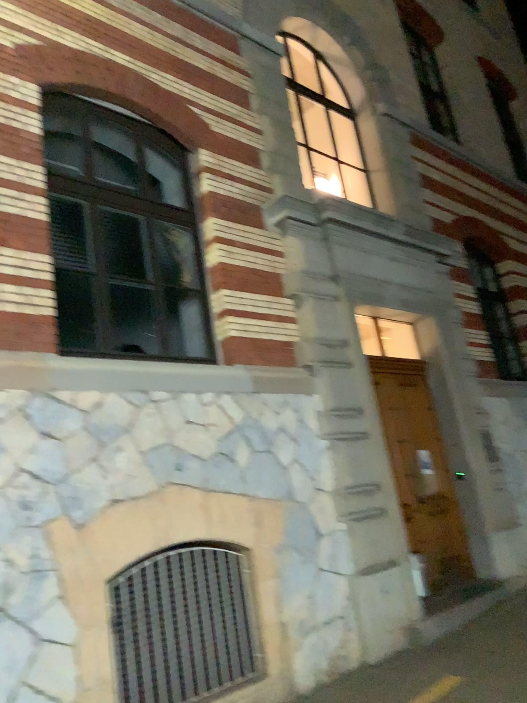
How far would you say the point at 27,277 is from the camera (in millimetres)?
4316

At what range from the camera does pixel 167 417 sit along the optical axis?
467 centimetres

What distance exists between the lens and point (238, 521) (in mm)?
4797

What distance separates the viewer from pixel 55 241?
4531mm

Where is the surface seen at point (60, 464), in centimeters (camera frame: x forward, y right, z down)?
(395, -136, 81)

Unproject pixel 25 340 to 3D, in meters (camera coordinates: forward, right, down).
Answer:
(4.16, -1.68, -0.02)

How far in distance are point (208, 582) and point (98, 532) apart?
1.05 metres

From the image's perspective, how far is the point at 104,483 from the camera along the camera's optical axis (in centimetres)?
412

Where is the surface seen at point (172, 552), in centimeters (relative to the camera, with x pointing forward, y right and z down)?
(441, -67, 156)

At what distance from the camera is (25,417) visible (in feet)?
12.7

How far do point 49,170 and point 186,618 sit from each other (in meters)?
3.59

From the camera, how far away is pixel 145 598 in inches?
165

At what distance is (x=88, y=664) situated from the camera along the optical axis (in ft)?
11.9

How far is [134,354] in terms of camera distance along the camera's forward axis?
4762mm
